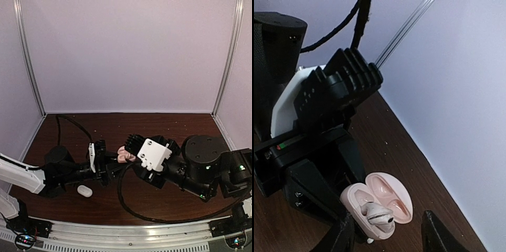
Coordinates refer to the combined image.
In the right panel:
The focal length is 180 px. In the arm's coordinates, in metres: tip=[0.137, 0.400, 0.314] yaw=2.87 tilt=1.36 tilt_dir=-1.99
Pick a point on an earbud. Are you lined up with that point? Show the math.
Earbud: at (380, 214)
Going straight down, the gripper lands at: (367, 230)
Error right in the picture ≈ 0.001 m
Error up in the picture ≈ 0.009 m
Picture right, in the arm's axes = (cos(yaw), sin(yaw)) = (cos(2.87), sin(2.87)) = (-0.963, 0.268)
Picture up, in the arm's axes = (-sin(yaw), cos(yaw)) = (-0.268, -0.963)
Move = error right × picture right + error up × picture up = 0.001 × (-0.963, 0.268) + 0.009 × (-0.268, -0.963) = (-0.003, -0.008) m
New position = tip + move = (0.137, 0.400) + (-0.003, -0.008) = (0.134, 0.392) m
Length of the move = √((-0.003)² + (-0.008)²) = 0.009 m
Lined up (within 0.02 m)? 0.009 < 0.02, so yes
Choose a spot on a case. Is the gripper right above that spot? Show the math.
Case: at (390, 196)
Going straight down, the gripper lands at: (367, 230)
Error right in the picture ≈ 0.012 m
Error up in the picture ≈ 0.026 m
Picture right, in the arm's axes = (cos(yaw), sin(yaw)) = (cos(2.87), sin(2.87)) = (-0.963, 0.268)
Picture up, in the arm's axes = (-sin(yaw), cos(yaw)) = (-0.268, -0.963)
Move = error right × picture right + error up × picture up = 0.012 × (-0.963, 0.268) + 0.026 × (-0.268, -0.963) = (-0.019, -0.022) m
New position = tip + move = (0.137, 0.400) + (-0.019, -0.022) = (0.118, 0.378) m
Length of the move = √((-0.019)² + (-0.022)²) = 0.029 m
Lined up (within 0.02 m)? 0.029 ≥ 0.02, so no
